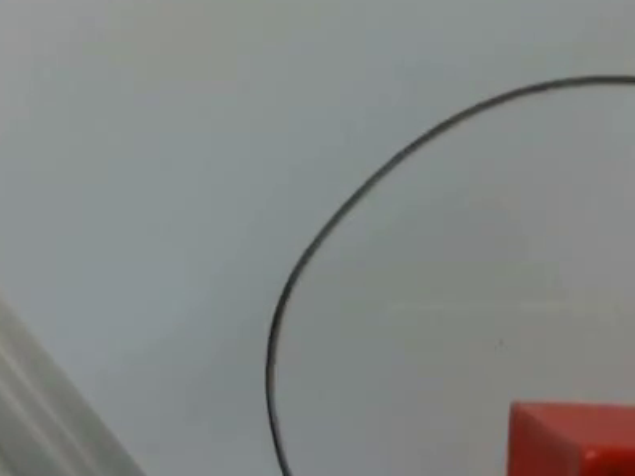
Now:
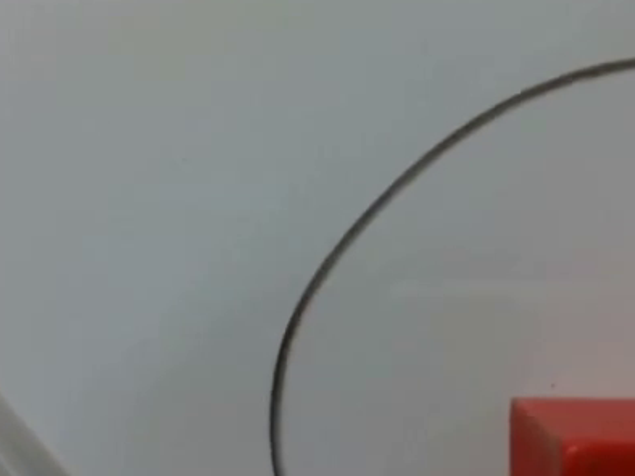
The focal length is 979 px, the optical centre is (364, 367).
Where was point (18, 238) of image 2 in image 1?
[59, 213]
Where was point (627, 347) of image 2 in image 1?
[562, 310]
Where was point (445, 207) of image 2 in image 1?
[414, 192]
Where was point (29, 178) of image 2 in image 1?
[70, 163]
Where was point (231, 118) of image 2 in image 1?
[238, 116]
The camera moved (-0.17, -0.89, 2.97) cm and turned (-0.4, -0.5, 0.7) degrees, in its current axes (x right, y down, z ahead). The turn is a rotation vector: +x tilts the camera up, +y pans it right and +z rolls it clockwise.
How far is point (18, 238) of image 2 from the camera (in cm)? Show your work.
In image 1: (59, 213)
Lens distortion: small
Corrected for the turn = (59, 213) rotated by (0.4, 0.5, -0.7) degrees = (66, 210)
Parallax in x = 66 - 18 = 48 px
Pixels from centre = 66 - 364 = -298 px
Depth = (focal length × move right - pixels from centre × move ahead) / parallax = (979 × (-0.17) - (-298) × 2.97) / 48 = (-166.43 - (-885.06)) / 48 = 718.63 / 48 = 15.0 cm
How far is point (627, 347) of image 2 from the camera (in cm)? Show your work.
In image 1: (562, 310)
Lens distortion: small
Corrected for the turn = (562, 310) rotated by (0.4, 0.5, -0.7) degrees = (570, 301)
Parallax in x = 570 - 627 = -57 px
Pixels from centre = 570 - 364 = 206 px
Depth = (focal length × move right - pixels from centre × move ahead) / parallax = (979 × (-0.17) - 206 × 2.97) / (-57) = (-166.43 - 611.82) / (-57) = -778.25 / (-57) = 13.7 cm
